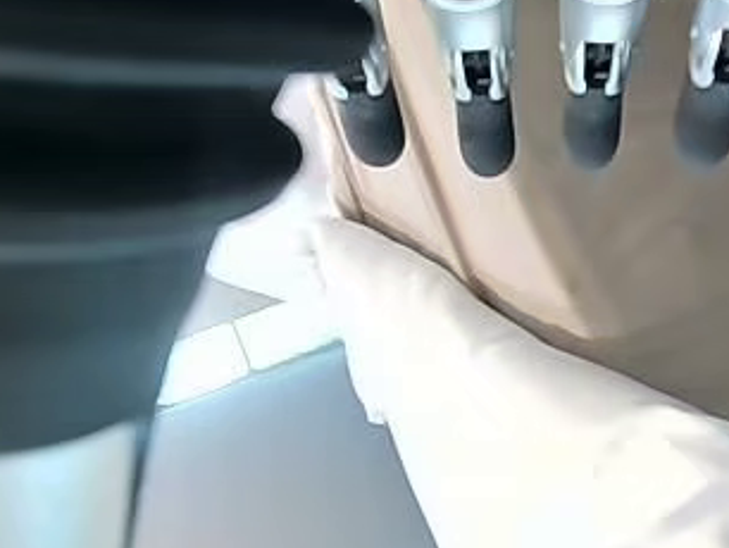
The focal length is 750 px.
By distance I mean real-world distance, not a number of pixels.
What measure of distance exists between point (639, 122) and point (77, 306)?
0.470m

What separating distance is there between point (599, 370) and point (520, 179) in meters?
0.135

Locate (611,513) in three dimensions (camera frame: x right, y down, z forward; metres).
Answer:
(0.134, 0.131, 0.393)

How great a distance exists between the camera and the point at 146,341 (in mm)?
67

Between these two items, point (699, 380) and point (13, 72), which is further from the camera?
point (699, 380)

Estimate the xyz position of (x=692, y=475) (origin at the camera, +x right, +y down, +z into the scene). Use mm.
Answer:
(164, 101, 357)

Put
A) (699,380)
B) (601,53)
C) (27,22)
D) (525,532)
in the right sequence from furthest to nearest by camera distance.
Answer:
(525,532) > (699,380) > (601,53) > (27,22)

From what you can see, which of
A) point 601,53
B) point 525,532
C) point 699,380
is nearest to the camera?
point 601,53

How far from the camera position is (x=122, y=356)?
0.218 ft

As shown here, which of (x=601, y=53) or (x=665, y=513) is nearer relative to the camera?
(x=601, y=53)

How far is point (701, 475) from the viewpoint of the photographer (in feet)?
1.161

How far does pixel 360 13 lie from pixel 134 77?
0.020m

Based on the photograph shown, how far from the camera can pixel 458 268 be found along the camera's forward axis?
60.6 centimetres

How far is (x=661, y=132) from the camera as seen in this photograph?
47.1cm

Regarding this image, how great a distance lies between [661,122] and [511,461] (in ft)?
0.789

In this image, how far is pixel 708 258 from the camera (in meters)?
0.447

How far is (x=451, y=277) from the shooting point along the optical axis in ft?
2.017

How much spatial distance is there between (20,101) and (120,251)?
0.041ft

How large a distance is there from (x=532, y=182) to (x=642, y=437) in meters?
0.181

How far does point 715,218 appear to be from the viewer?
0.453 meters

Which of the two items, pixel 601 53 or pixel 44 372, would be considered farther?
pixel 601 53

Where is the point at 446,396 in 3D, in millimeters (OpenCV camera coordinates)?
(60, 90, 545)

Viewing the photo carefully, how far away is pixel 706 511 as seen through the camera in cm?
36.6
